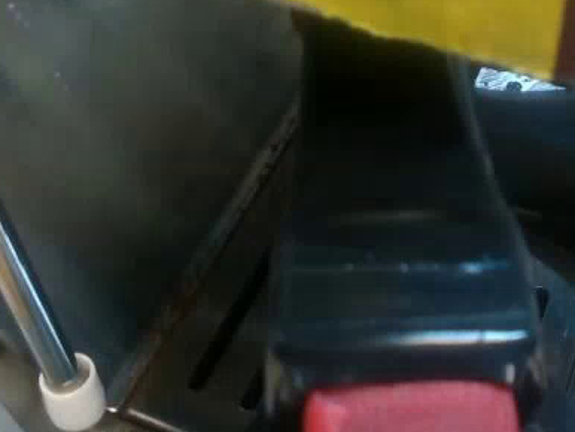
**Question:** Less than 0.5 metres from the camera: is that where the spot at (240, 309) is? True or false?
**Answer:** true

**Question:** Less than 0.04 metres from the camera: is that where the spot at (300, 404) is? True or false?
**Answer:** false

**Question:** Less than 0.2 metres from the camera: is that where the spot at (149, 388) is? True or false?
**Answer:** false

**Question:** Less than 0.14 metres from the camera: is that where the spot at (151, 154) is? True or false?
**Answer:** false

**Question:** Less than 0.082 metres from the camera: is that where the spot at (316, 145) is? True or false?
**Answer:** false

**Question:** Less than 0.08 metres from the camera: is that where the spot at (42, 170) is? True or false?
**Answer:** false

